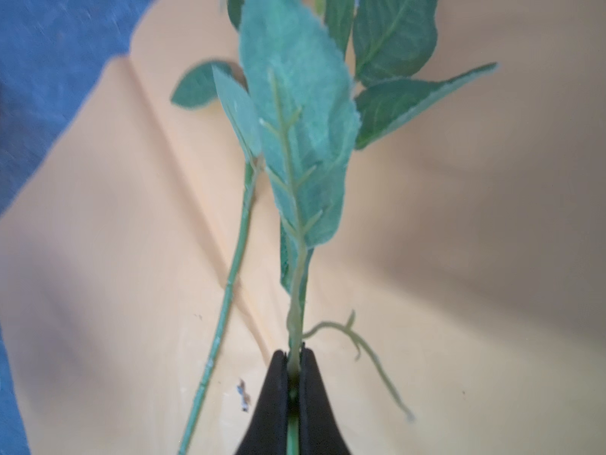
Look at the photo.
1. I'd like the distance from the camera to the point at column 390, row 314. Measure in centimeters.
Roughly 13.3 cm from the viewpoint.
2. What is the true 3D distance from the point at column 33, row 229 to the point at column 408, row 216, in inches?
I'd say 13.3 in.
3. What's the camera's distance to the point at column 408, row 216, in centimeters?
It's 13.0 cm away.
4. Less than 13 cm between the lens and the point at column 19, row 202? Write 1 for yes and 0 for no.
0
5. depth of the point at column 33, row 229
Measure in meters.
Roughly 0.238 m.
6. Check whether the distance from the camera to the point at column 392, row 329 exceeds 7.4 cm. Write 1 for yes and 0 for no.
1
